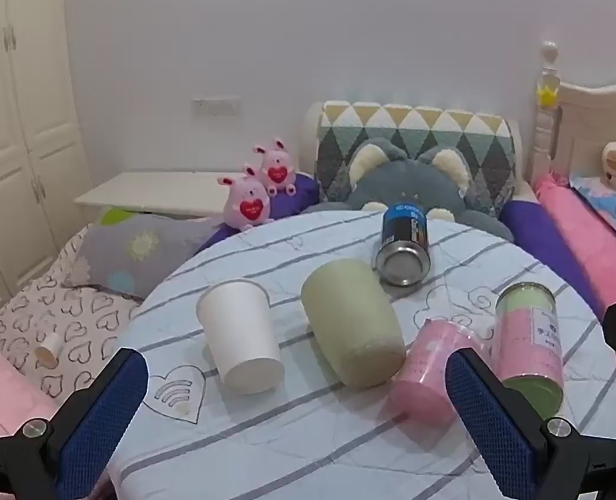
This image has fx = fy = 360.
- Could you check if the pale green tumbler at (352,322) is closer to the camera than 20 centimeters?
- No.
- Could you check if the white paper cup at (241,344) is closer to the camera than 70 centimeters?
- Yes.
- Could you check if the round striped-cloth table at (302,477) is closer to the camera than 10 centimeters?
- No.
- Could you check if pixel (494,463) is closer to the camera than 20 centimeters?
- Yes.
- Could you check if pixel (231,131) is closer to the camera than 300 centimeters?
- Yes.
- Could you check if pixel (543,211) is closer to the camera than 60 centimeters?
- No.
